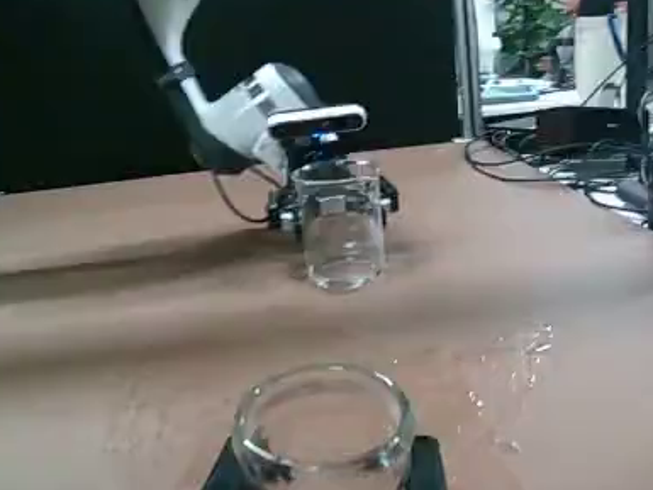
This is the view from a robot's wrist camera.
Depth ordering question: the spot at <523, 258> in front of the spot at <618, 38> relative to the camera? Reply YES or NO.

YES

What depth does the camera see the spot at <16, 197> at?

1.50 m

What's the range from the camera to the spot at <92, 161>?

1.55 m

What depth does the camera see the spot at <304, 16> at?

1.46 m

